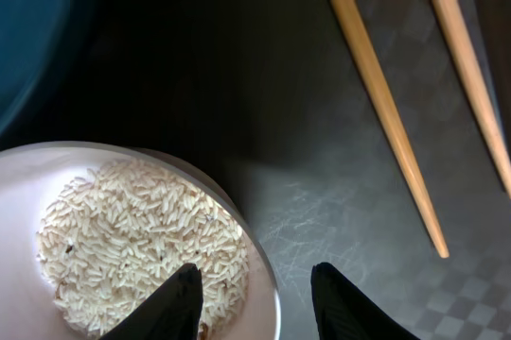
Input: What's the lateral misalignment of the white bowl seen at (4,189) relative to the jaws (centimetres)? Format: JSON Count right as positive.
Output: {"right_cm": -9.4}
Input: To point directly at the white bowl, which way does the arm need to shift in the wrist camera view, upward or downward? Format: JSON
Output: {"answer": "up"}
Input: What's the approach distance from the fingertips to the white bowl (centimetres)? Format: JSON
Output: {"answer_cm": 2.9}
